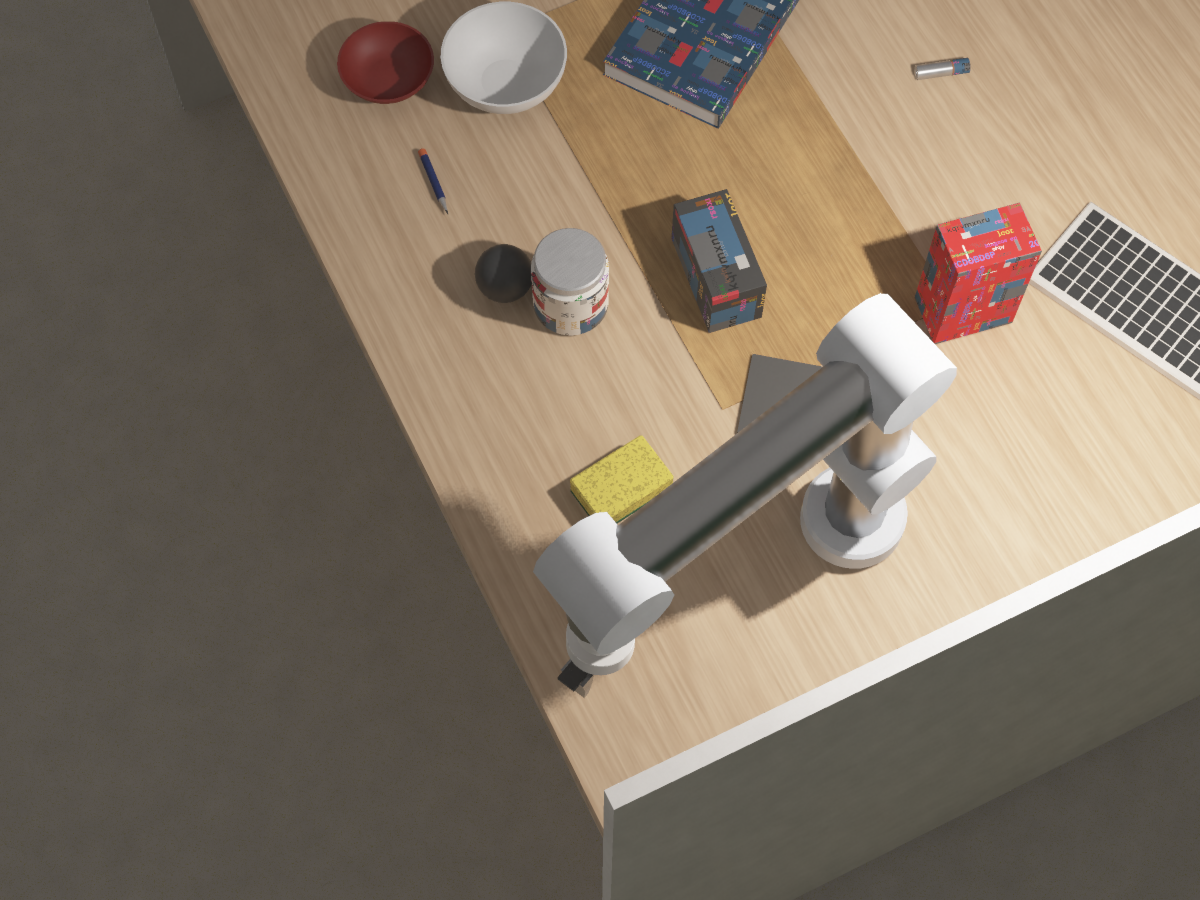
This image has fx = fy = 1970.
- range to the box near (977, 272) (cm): 210
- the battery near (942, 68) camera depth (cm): 237
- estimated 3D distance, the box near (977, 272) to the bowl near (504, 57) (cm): 66
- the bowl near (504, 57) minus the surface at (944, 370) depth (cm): 66
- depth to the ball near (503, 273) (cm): 220
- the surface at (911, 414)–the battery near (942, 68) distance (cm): 75
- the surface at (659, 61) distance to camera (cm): 236
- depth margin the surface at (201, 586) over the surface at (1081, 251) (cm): 66
